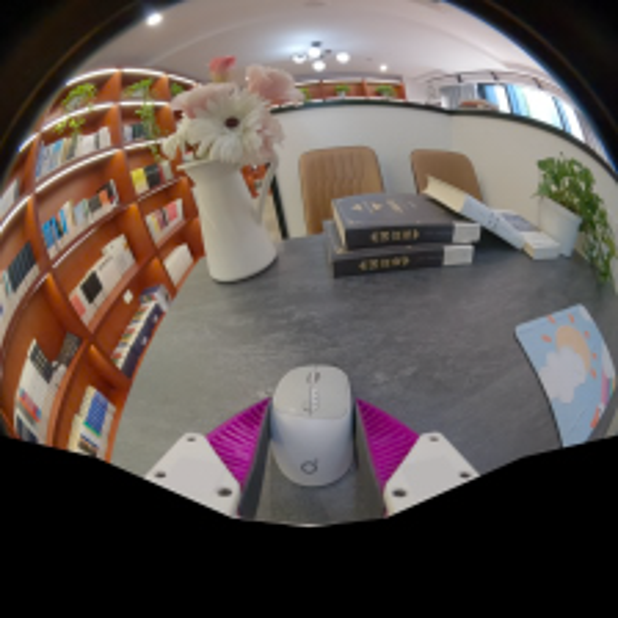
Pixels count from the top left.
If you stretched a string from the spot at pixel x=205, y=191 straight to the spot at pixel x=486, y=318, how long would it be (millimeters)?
428
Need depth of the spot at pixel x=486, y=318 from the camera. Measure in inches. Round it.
9
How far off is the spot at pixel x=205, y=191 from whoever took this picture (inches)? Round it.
12
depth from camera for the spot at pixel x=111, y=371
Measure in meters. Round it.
0.92
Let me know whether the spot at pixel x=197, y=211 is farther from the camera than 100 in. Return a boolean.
False
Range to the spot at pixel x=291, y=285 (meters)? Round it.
0.35
